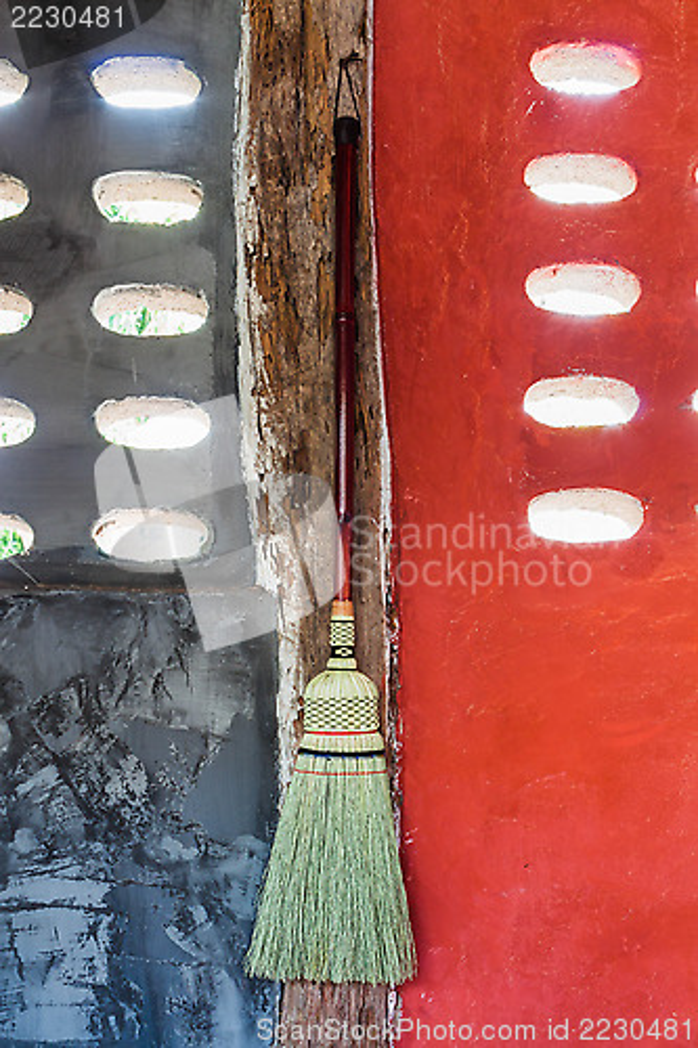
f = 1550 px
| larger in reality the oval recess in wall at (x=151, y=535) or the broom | The broom |
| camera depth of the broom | 223cm |
